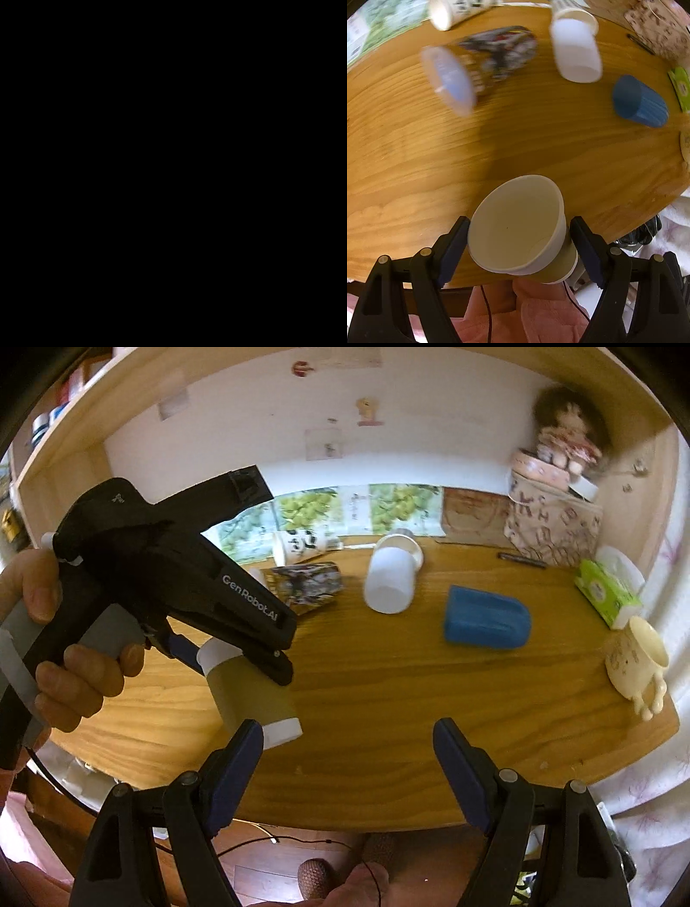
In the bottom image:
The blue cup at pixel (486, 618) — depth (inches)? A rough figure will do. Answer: The camera is 10 in from the blue cup at pixel (486, 618).
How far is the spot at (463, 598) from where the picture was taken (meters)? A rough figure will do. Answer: Its depth is about 0.27 m.
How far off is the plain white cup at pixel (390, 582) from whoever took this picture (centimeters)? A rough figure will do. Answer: I'd say 31 cm.
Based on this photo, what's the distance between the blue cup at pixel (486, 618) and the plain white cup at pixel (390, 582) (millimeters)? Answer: About 119 mm apart.
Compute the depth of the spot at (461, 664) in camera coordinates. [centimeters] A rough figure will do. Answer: It's 28 cm away.
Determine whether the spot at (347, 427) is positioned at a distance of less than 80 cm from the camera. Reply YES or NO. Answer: YES.
